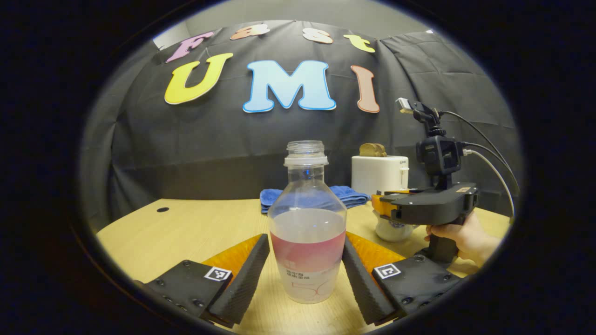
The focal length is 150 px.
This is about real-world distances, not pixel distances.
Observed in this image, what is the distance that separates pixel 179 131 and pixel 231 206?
17.44 inches

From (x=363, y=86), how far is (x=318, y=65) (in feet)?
0.822

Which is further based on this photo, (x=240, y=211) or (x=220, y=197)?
(x=220, y=197)

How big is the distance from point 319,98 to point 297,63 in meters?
0.240

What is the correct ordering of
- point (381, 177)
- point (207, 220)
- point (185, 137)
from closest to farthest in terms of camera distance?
point (207, 220) < point (381, 177) < point (185, 137)

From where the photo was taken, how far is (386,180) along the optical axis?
412 millimetres

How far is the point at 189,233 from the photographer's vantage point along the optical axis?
26.8 centimetres

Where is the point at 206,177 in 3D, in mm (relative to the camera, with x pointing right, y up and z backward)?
(-371, -29, -522)

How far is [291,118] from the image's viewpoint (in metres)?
0.542

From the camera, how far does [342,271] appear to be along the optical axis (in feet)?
0.565

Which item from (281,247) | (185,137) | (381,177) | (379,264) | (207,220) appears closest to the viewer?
(379,264)

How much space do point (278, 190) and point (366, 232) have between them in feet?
1.101

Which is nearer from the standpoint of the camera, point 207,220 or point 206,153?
point 207,220

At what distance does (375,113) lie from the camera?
593 mm

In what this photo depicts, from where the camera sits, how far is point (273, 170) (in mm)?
553

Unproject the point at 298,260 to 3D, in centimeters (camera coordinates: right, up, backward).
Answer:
(0.0, -7.8, -9.5)

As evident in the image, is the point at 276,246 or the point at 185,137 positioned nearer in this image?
the point at 276,246

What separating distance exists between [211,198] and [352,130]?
0.686 m

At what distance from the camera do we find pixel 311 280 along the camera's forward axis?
0.096m

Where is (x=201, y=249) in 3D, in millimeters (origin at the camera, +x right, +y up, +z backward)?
(-196, -182, -214)

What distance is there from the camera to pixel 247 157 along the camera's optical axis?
0.535 metres

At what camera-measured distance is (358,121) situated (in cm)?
58.3

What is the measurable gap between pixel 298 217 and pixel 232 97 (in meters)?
0.616
